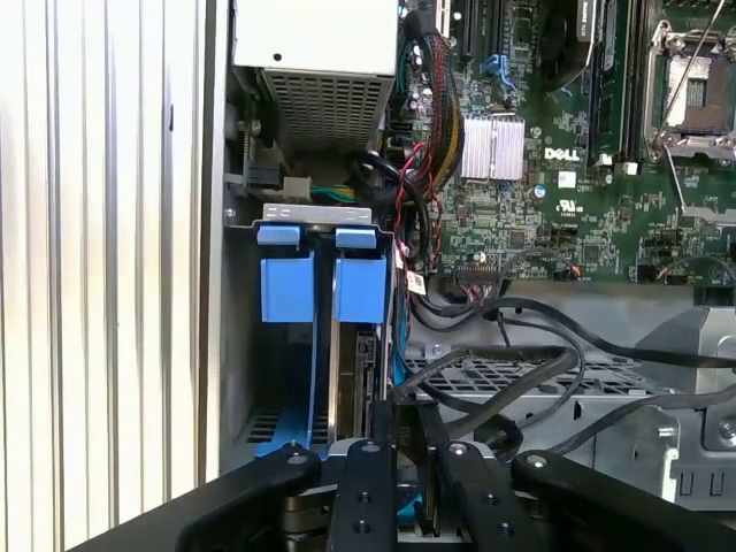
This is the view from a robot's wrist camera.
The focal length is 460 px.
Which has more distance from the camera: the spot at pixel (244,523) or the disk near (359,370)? the disk near (359,370)
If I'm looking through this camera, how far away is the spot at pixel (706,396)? 22.7 cm
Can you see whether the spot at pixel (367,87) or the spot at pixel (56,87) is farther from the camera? the spot at pixel (56,87)
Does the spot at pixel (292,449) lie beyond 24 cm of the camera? no
